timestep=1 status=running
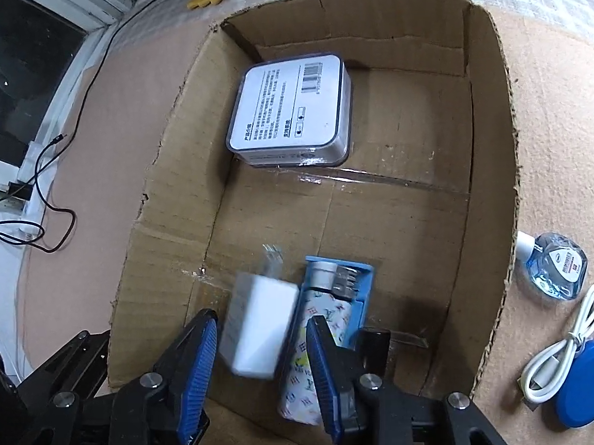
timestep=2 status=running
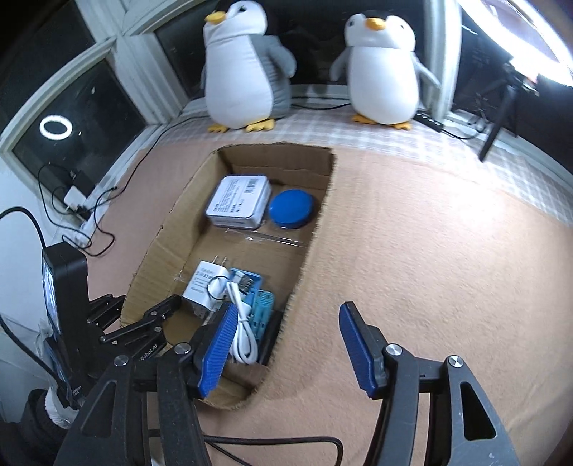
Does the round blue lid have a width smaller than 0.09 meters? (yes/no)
Yes
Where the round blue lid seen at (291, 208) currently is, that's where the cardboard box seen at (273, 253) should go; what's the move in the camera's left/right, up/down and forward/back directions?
0.020 meters right, 0.050 meters up, 0.001 meters forward
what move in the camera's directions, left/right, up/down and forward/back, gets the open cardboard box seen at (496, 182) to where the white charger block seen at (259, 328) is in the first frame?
0.093 meters left, 0.064 meters down, 0.052 meters forward
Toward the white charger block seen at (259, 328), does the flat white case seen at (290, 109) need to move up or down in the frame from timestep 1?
Down
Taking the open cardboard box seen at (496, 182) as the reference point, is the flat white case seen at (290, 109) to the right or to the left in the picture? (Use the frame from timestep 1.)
Left
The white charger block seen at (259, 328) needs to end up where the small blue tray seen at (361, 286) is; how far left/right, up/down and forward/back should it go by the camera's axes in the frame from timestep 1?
0.050 meters right, 0.019 meters up, 0.002 meters forward
